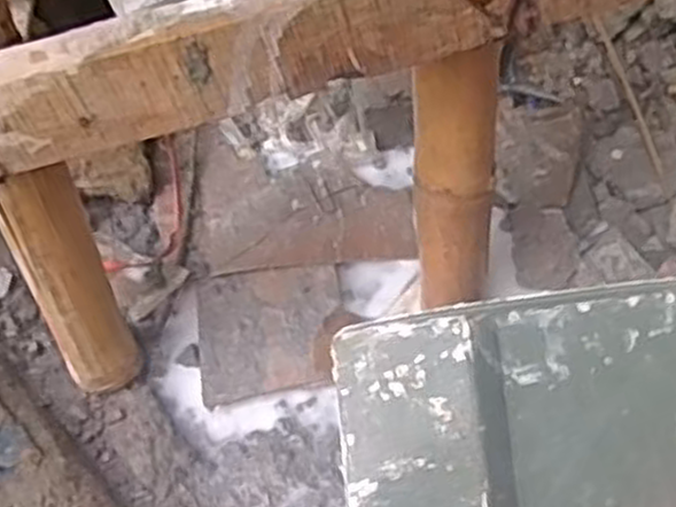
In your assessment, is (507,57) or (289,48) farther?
(507,57)

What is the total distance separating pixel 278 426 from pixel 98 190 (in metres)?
0.262

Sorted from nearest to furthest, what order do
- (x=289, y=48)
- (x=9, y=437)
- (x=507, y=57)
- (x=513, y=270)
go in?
1. (x=289, y=48)
2. (x=9, y=437)
3. (x=513, y=270)
4. (x=507, y=57)

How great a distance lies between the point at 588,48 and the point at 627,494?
1.505 feet

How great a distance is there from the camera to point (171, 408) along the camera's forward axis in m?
0.725

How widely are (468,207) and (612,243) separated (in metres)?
0.170

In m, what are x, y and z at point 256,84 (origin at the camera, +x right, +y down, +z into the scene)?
(-0.043, -0.091, 0.495)

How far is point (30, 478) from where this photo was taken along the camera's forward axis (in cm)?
65.0

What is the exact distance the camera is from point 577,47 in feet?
2.748

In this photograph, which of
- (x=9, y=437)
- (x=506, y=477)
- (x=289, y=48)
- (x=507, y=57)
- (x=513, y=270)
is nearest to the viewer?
(x=289, y=48)

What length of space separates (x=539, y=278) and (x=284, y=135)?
0.911 ft

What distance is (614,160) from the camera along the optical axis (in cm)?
77.7

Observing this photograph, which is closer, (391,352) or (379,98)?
(391,352)

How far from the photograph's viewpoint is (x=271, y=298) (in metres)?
0.749

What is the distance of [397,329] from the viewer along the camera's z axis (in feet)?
1.823

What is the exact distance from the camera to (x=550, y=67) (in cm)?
84.0

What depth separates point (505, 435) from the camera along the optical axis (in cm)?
55.1

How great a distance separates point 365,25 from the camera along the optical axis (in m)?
0.481

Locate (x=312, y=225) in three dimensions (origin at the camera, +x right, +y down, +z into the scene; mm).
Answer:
(-21, -24, 782)

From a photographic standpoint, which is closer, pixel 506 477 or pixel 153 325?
pixel 506 477

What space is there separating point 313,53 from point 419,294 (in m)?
0.309

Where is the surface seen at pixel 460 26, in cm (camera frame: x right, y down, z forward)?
(6.8, -12.3, 48.9)

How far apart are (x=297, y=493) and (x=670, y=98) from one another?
0.486 m
